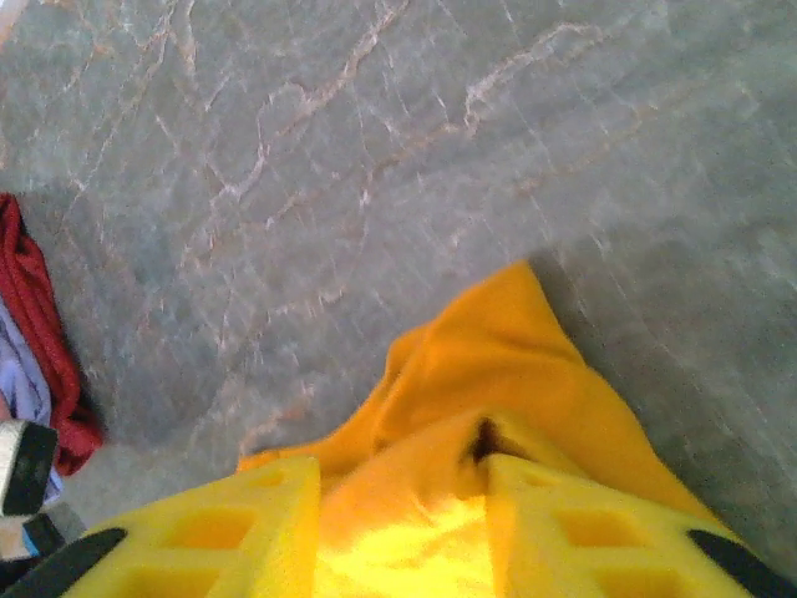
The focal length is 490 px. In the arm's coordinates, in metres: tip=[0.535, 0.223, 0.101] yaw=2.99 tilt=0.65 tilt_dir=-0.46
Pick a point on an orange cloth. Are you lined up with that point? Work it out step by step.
Orange cloth: pixel (488, 379)
Where the gripper would land if lowered straight down: (417, 468)
Gap right in the picture ≈ -0.004 m
Gap up in the picture ≈ 0.004 m
Picture right, in the arm's axes = (cos(yaw), sin(yaw)) = (cos(2.99), sin(2.99)) = (-0.989, 0.151)
Picture up, in the arm's axes = (-sin(yaw), cos(yaw)) = (-0.151, -0.989)
Move = gap right × picture right + gap up × picture up = -0.004 × (-0.989, 0.151) + 0.004 × (-0.151, -0.989) = (0.003, -0.005) m
Goal = tip + move = (0.535, 0.223) + (0.003, -0.005) = (0.538, 0.218) m
Distance to move = √(0.003² + (-0.005)²) = 0.006 m
Lined up (within 0.02 m)? 0.006 < 0.02, so yes
